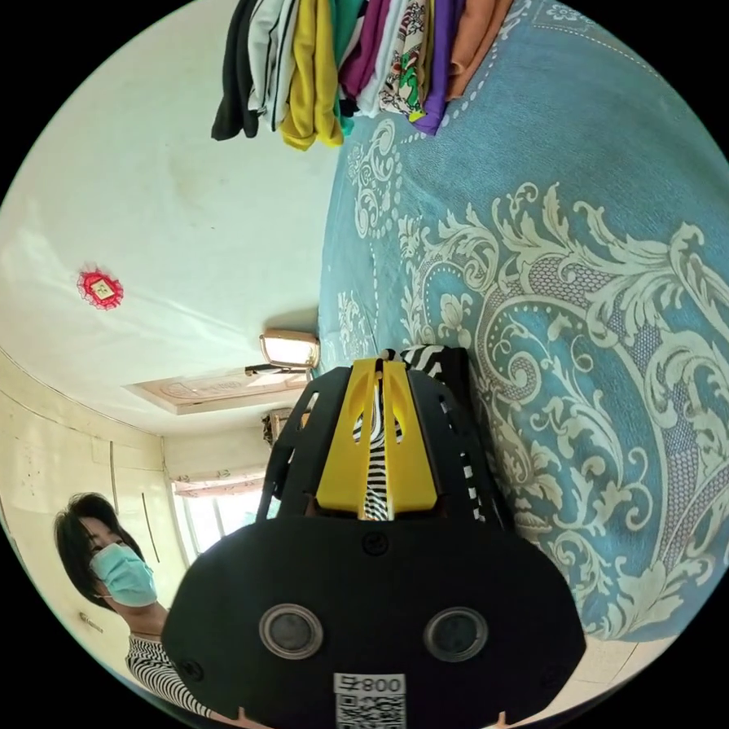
As for the surface at (211,335) and the surface at (173,426), the farther away is the surface at (173,426).
The real-world distance between the surface at (351,314) and the surface at (453,289) is approximately 37.2 cm.
Given the surface at (453,289) and the surface at (341,305), the farther one from the lens is the surface at (341,305).
The depth at the surface at (244,203) is 52.6 cm.
The distance separating the surface at (173,426) and the surface at (244,203) is roughly 311.6 cm.
In the depth comparison of the surface at (351,314) and the surface at (277,388), the closer one is the surface at (351,314).
The direct distance between the surface at (211,335) and the surface at (277,388) works out to 124.6 cm.
